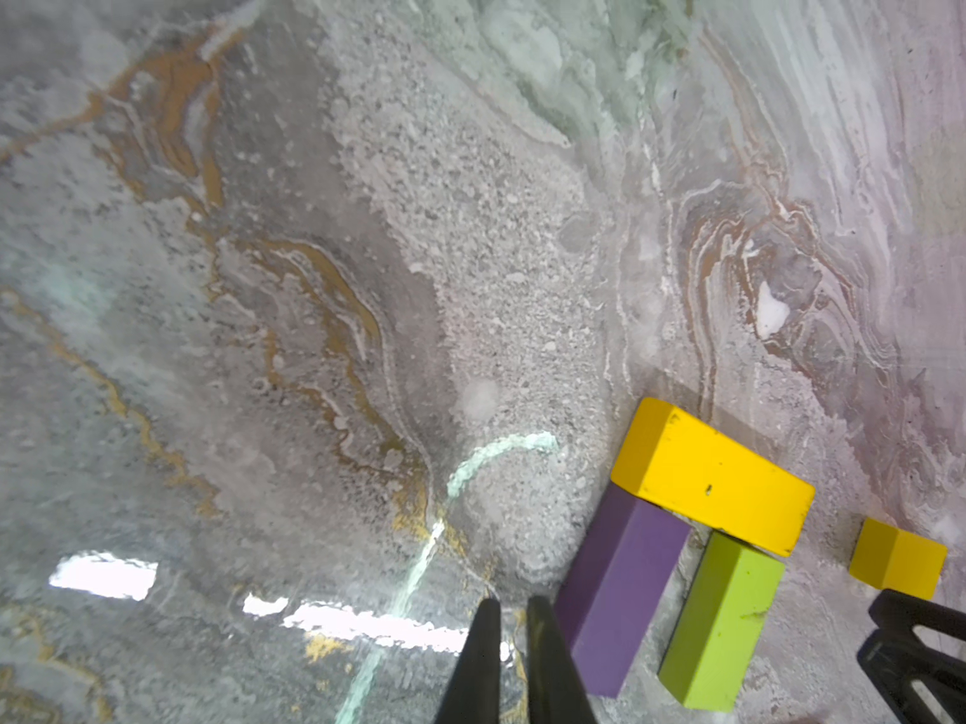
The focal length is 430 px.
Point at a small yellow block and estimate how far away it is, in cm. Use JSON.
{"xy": [898, 559], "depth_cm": 21.3}
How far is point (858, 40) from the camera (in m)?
0.172
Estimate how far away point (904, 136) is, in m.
0.193
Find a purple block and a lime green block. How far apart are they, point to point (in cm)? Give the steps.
Purple block: at (627, 557), depth ≈ 13.7 cm
Lime green block: at (737, 578), depth ≈ 16.2 cm
Gap in the image plane ≈ 5.1 cm
Depth gap = 16.2 - 13.7 = 2.5 cm
Distance = √(gap in the image plane² + depth gap²) = √(5.1² + 2.5²) = 5.7 cm
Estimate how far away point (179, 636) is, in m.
0.101
